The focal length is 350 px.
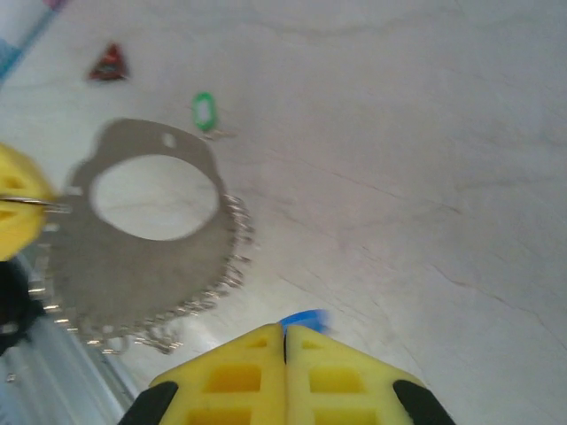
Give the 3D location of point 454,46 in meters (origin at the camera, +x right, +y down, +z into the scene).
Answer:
(0.151, -0.144, 0.297)

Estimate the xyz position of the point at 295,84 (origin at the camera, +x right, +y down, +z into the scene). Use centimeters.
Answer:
(1.6, -12.7, 34.2)

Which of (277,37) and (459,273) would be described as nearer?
(459,273)

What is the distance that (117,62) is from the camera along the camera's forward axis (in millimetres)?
434

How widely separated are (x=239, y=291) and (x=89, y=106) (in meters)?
0.325

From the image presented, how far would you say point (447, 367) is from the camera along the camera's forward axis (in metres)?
0.233

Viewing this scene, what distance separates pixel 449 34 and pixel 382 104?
8.4cm

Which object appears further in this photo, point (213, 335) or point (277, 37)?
point (277, 37)

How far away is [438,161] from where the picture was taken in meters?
0.274

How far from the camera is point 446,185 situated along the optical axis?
26.7 centimetres

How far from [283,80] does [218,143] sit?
0.092m

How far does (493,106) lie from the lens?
0.272 m

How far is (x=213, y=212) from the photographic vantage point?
0.327 meters

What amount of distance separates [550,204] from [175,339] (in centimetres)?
31.1

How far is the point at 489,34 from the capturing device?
0.290 m

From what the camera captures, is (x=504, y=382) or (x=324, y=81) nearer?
(x=504, y=382)

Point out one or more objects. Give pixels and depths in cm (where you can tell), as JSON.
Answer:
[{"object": "mint green key", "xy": [205, 111], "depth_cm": 37.1}, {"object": "keyring", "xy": [133, 266]}]

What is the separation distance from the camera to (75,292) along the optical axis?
0.502 feet
